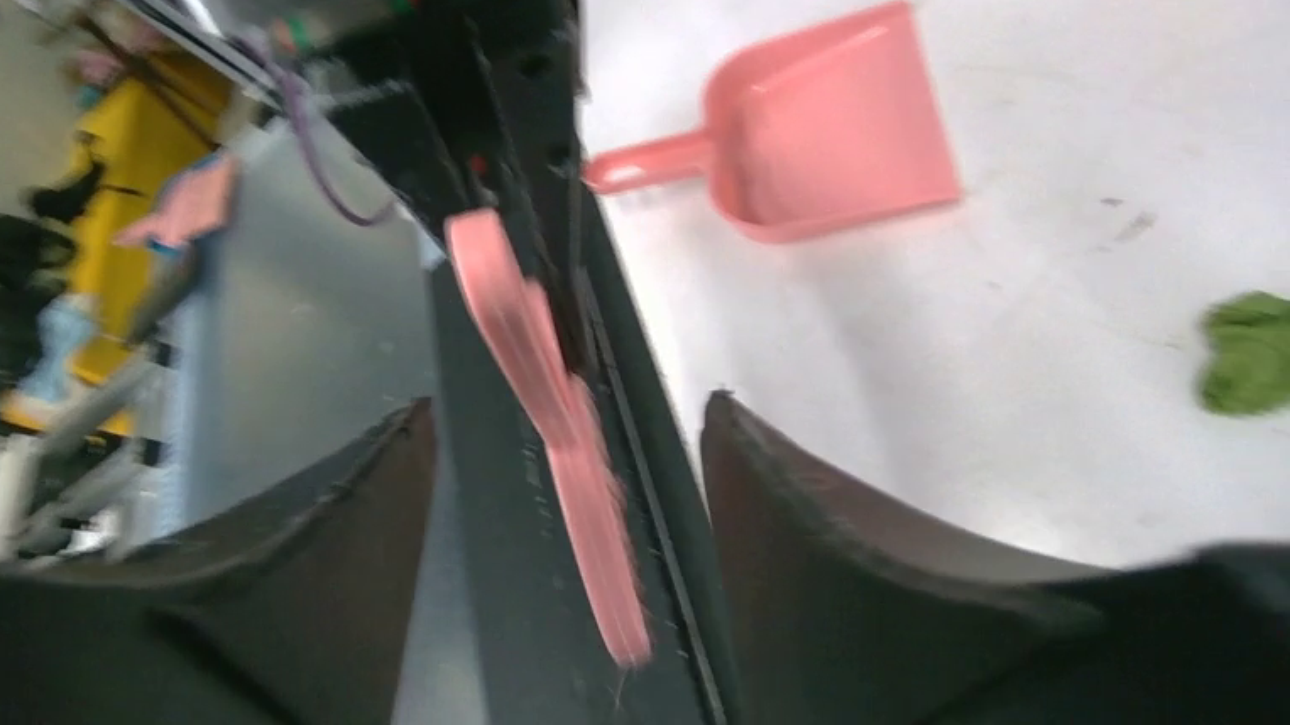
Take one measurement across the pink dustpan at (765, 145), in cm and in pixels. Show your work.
Physical span ≈ 19.8 cm
Opposite edges: (598, 192), (933, 98)
Apparent span = √((933 − 598)² + (192 − 98)²) = 348 px
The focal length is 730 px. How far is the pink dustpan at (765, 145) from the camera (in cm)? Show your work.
Distance from the camera = focal length × physical span / apparent span = 730 × 19.8 / 348 = 41.5 cm
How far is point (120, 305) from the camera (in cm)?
225.2
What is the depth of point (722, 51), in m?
0.505
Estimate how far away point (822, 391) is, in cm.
37.2
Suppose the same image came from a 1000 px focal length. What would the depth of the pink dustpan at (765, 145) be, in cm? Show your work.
Distance from the camera = focal length × physical span / apparent span = 1000 × 19.8 / 348 = 56.9 cm
